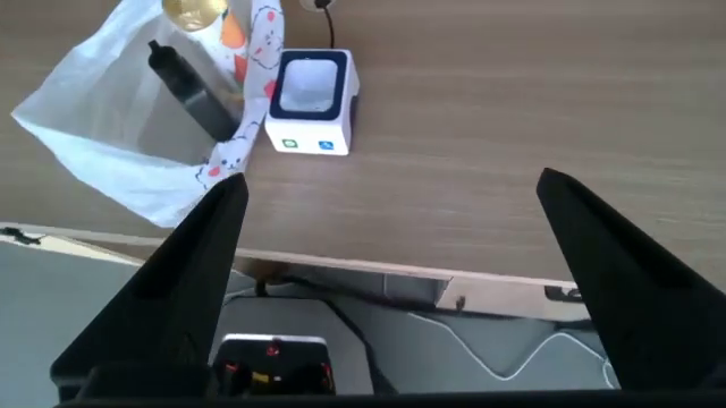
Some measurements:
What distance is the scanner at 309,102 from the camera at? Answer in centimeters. 42.4
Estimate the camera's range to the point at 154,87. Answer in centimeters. 51.0
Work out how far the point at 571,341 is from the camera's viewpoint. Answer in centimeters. 98.9
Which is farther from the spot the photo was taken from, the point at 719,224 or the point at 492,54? point at 492,54
